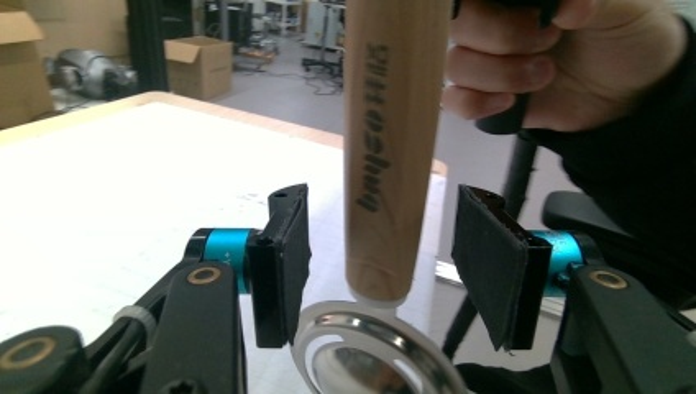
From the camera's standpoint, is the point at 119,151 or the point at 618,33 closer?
the point at 618,33

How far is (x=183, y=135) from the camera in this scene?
0.508 metres

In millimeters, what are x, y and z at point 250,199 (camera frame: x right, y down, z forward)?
(-108, 3, 391)

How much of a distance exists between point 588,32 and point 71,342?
7.67 inches

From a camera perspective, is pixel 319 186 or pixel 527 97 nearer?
pixel 527 97

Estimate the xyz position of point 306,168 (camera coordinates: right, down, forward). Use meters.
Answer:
(-0.056, -0.038, 0.475)

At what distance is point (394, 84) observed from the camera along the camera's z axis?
86mm

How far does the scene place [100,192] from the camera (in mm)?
362

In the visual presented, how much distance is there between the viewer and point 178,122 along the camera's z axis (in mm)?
543

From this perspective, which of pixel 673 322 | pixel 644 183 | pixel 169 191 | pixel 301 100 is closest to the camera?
pixel 673 322

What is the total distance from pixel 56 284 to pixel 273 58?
3.809 m

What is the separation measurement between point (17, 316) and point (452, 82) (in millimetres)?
305

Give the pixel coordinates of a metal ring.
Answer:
(370, 352)

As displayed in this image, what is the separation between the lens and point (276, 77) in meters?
3.296

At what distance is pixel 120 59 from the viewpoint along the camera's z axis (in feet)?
9.163

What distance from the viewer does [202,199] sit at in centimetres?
37.8

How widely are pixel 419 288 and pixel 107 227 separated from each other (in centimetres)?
28.4

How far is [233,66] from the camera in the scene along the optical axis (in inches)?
134.33
